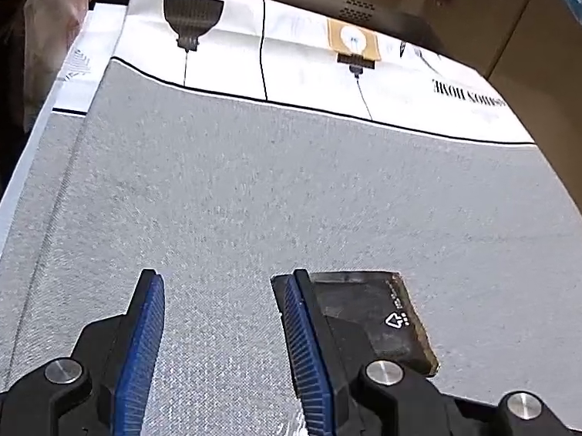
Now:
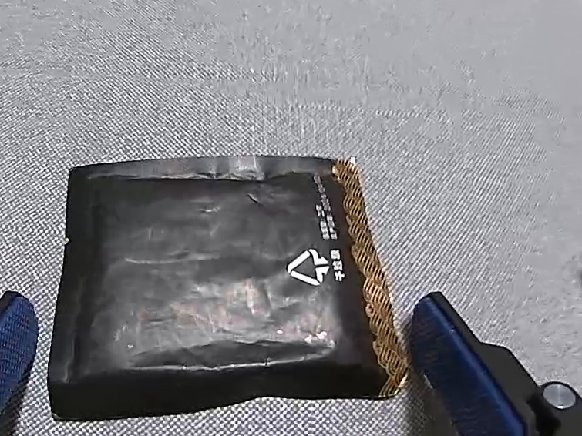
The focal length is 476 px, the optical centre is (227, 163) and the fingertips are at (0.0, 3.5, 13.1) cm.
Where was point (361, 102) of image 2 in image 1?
[399, 242]
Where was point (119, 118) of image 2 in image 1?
[287, 250]
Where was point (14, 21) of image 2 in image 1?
[199, 179]
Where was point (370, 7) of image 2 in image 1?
[394, 182]
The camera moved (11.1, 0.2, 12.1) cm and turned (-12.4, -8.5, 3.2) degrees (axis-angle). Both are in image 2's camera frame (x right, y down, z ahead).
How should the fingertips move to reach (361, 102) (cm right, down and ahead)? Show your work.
In image 1: (399, 242)
Lens distortion: too large to triangulate
Depth by eye: about 15.9 cm
Right of the camera = (x - centre x) * depth / focal length = (361 - 227) * 15.9 / 476 = 4.5 cm
Down from the camera = (y - centre y) * depth / focal length = (102 - 163) * 15.9 / 476 = -2.0 cm
Offset = (right, down, depth) - fingertips = (4.5, -2.0, 15.9) - (0.0, 3.5, 13.1) = (4.5, -5.5, 2.8) cm
Is that point where the fingertips would close? no
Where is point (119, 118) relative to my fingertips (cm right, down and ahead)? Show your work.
In image 1: (287, 250)
Lens distortion: small
With the camera's turn undone = (287, 250) rotated by (12.4, 8.5, -3.2) degrees = (361, 141)
Disparity in x = 361 - 119 = 242 px
Pixels from centre = 361 - 227 = 134 px
Depth = (focal length * move right - pixels from centre * move ahead) / disparity = (476 * 11.1 - 134 * 12.1) / 242 = (5283.6 - 1621.4) / 242 = 3662.2 / 242 = 15.1 cm
Right of the camera = (x - centre x) * depth / focal length = (119 - 227) * 15.1 / 476 = -3.4 cm
Down from the camera = (y - centre y) * depth / focal length = (118 - 163) * 15.1 / 476 = -1.4 cm
Offset = (right, down, depth) - fingertips = (-3.4, -1.4, 15.1) - (0.0, 3.5, 13.1) = (-3.4, -4.9, 2.0) cm
Is that point where the fingertips would close? no
